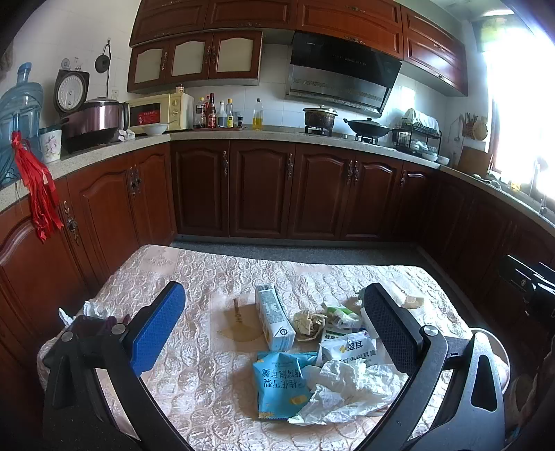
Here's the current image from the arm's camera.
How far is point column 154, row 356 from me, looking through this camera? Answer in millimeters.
70
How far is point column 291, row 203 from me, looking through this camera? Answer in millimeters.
1410
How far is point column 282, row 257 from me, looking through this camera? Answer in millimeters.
1431
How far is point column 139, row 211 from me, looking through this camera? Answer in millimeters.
914
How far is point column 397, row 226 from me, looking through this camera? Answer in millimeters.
1549
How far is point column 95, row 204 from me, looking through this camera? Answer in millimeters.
564
